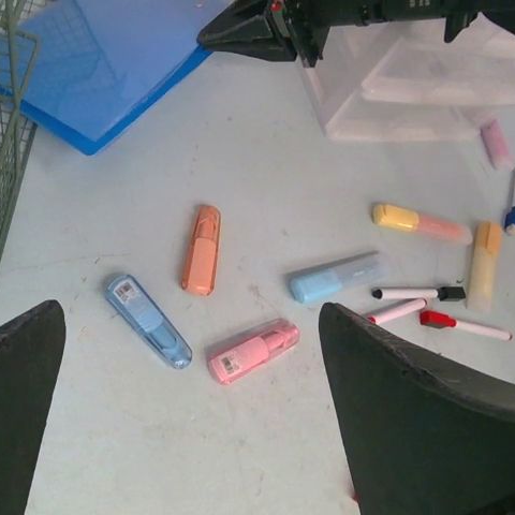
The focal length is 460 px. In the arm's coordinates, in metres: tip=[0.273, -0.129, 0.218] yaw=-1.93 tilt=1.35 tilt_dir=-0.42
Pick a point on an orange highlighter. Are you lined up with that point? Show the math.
Orange highlighter: pixel (199, 278)
Going straight down, the gripper lands at: (108, 408)
Offset right in the image ≈ 0.064 m
Offset up in the image ≈ 0.103 m
Image right, in the arm's axes = (cos(yaw), sin(yaw)) = (cos(-1.93), sin(-1.93)) = (-0.352, -0.936)
Image up, in the arm's axes = (-sin(yaw), cos(yaw)) = (0.936, -0.352)
Move = offset right × image right + offset up × image up = 0.064 × (-0.352, -0.936) + 0.103 × (0.936, -0.352) = (0.074, -0.096) m
Target = tip + move = (0.273, -0.129) + (0.074, -0.096) = (0.347, -0.225) m
Distance to move = √(0.074² + (-0.096)²) = 0.121 m
Lined up (within 0.02 m)? 0.121 ≥ 0.02, so no
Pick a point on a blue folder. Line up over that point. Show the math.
Blue folder: pixel (119, 50)
Going straight down, the gripper lands at: (108, 408)
Offset right in the image ≈ -0.020 m, ignoring height (the point only appears right of the landing spot because of the viewpoint)
Offset up in the image ≈ 0.314 m
Image right, in the arm's axes = (cos(yaw), sin(yaw)) = (cos(-1.93), sin(-1.93)) = (-0.352, -0.936)
Image up, in the arm's axes = (-sin(yaw), cos(yaw)) = (0.936, -0.352)
Move = offset right × image right + offset up × image up = -0.020 × (-0.352, -0.936) + 0.314 × (0.936, -0.352) = (0.301, -0.092) m
Target = tip + move = (0.273, -0.129) + (0.301, -0.092) = (0.574, -0.221) m
Distance to move = √(0.301² + (-0.092)²) = 0.315 m
Lined up to begin with (within 0.02 m)? 0.315 ≥ 0.02, so no
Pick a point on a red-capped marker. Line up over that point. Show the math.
Red-capped marker: pixel (432, 319)
Going straight down, the gripper lands at: (108, 408)
Offset right in the image ≈ 0.298 m
Offset up in the image ≈ 0.092 m
Image right, in the arm's axes = (cos(yaw), sin(yaw)) = (cos(-1.93), sin(-1.93)) = (-0.352, -0.936)
Image up, in the arm's axes = (-sin(yaw), cos(yaw)) = (0.936, -0.352)
Move = offset right × image right + offset up × image up = 0.298 × (-0.352, -0.936) + 0.092 × (0.936, -0.352) = (-0.019, -0.311) m
Target = tip + move = (0.273, -0.129) + (-0.019, -0.311) = (0.254, -0.440) m
Distance to move = √((-0.019)² + (-0.311)²) = 0.312 m
Lined up to begin with (within 0.02 m)? 0.312 ≥ 0.02, so no
